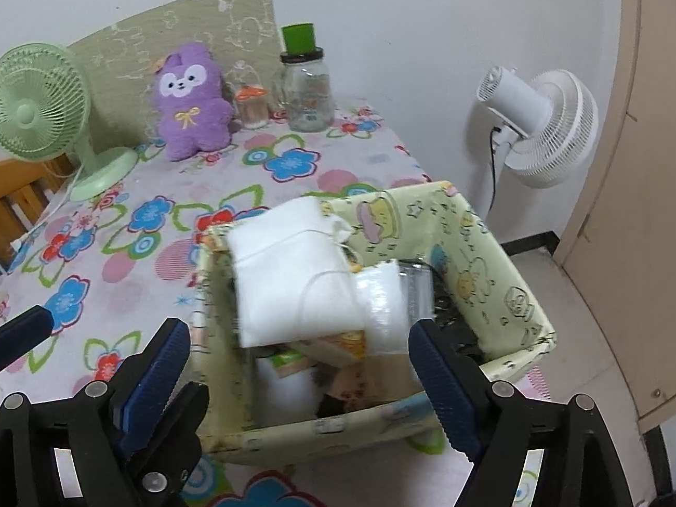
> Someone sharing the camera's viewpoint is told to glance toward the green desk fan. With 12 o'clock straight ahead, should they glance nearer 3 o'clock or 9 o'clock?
9 o'clock
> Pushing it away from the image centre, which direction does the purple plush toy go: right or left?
left
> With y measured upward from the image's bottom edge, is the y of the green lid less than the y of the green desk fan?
no
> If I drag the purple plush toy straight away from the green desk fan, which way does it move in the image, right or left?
right
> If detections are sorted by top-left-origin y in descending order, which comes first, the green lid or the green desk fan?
the green desk fan
